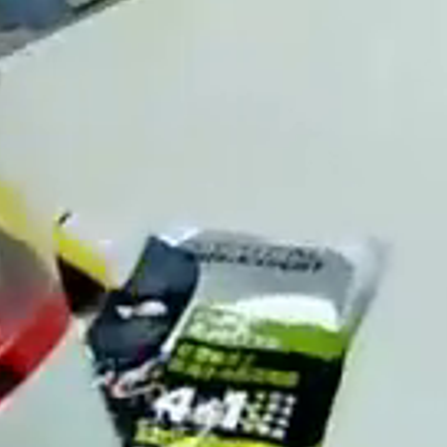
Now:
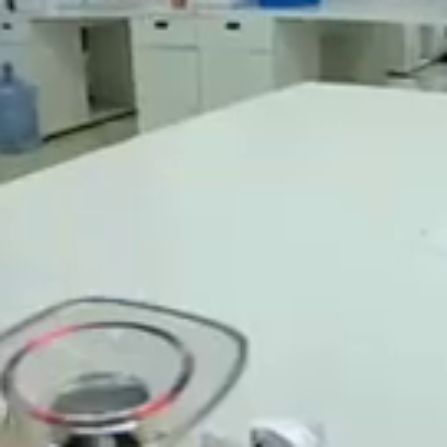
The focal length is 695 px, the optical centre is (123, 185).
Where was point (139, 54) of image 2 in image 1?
out of view
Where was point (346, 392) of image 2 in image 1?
[404, 210]
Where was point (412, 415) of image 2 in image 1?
out of view
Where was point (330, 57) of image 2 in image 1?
out of view
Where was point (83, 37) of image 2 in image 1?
out of view
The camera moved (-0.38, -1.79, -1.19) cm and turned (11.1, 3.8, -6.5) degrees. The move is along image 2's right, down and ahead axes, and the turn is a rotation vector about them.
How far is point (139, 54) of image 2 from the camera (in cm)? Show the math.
In image 1: out of view, so can't triangulate
Depth by eye ≈ 322.8 cm
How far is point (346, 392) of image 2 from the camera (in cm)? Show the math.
In image 1: (404, 210)
Lens distortion: too large to triangulate
Depth by eye ≈ 34.2 cm
